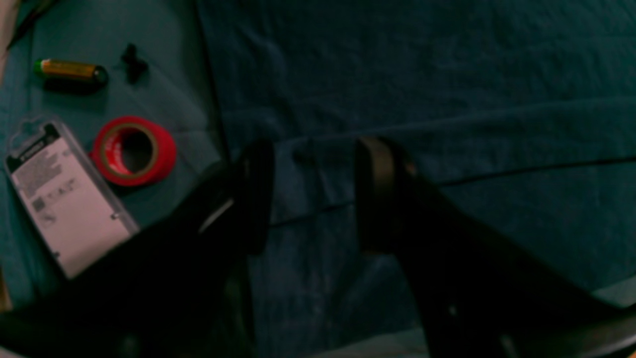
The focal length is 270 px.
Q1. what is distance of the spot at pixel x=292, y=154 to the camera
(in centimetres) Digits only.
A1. 19.4

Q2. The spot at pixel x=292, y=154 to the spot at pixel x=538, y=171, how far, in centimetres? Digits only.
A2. 17.8

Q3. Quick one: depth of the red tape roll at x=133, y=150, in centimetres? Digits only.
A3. 19.4

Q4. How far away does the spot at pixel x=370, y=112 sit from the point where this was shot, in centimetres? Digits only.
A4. 19.7

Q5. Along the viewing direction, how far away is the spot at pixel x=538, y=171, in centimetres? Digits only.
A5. 19.4

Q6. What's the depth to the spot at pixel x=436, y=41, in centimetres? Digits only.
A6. 19.8

